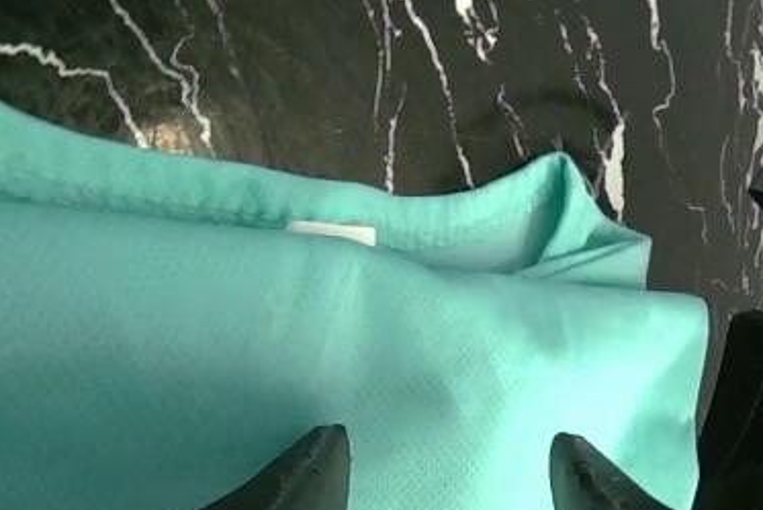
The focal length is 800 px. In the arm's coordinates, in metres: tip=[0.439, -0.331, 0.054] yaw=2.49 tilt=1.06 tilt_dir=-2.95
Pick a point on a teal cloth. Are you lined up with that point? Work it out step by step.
Teal cloth: pixel (68, 332)
Where the gripper would land, going straight down: (382, 438)
Error right in the image: about -0.057 m
Error up in the image: about 0.026 m
Image right, in the arm's axes = (cos(yaw), sin(yaw)) = (cos(2.49), sin(2.49)) = (-0.795, 0.606)
Image up, in the arm's axes = (-sin(yaw), cos(yaw)) = (-0.606, -0.795)
Move = error right * image right + error up * image up = -0.057 * (-0.795, 0.606) + 0.026 * (-0.606, -0.795) = (0.030, -0.055) m
Goal = tip + move = (0.439, -0.331) + (0.030, -0.055) = (0.469, -0.386) m
Distance to move = sqrt(0.030^2 + (-0.055)^2) = 0.063 m
Lined up (within 0.02 m)? 0.063 >= 0.02, so no
